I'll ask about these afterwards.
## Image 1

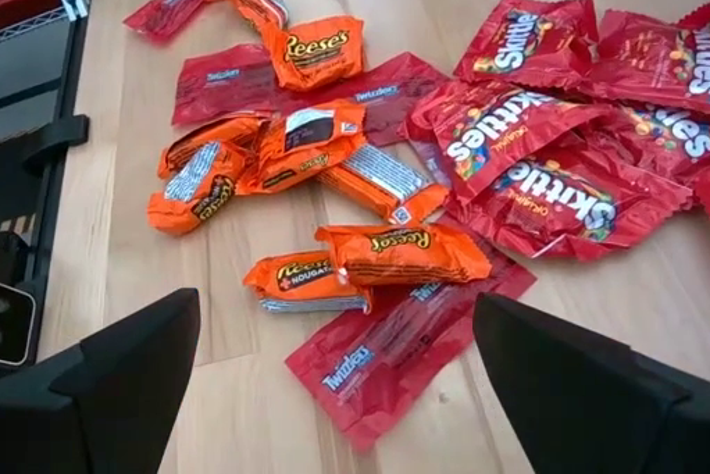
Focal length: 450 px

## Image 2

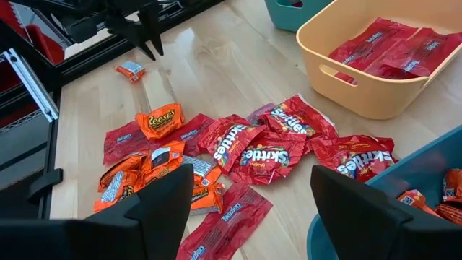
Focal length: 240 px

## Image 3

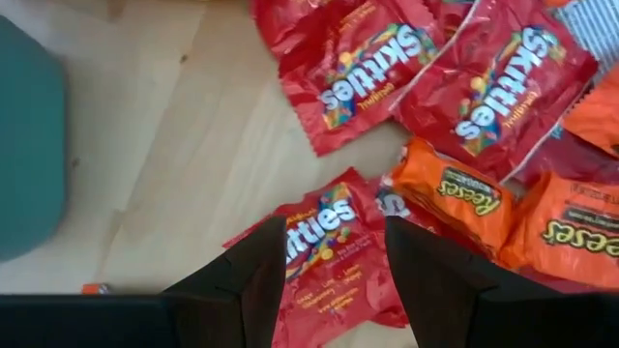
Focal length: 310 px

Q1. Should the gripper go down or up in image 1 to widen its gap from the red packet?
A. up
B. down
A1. A

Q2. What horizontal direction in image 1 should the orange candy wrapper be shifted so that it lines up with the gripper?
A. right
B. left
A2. B

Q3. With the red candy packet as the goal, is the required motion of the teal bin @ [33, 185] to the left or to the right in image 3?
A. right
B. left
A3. A

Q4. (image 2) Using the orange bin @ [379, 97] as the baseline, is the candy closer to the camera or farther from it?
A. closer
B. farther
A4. B

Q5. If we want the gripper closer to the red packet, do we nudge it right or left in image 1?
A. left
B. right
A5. B

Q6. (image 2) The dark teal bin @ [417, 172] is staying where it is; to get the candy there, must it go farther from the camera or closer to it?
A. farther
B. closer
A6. B

